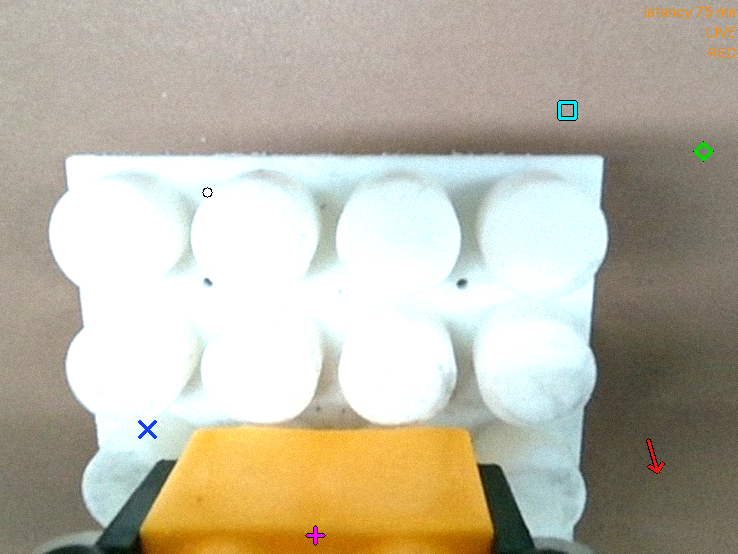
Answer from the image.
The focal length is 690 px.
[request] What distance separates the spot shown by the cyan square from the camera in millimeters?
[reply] The range from the camera to the spot shown by the cyan square is 161 mm.
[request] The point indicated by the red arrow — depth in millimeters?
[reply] In this image, the depth of the point indicated by the red arrow is roughly 190 mm.
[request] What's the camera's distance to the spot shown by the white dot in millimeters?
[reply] The range from the camera to the spot shown by the white dot is 161 mm.
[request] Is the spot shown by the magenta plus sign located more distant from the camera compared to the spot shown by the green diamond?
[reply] Nope
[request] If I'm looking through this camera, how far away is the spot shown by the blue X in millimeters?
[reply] The picture puts the spot shown by the blue X at a depth of 173 mm.
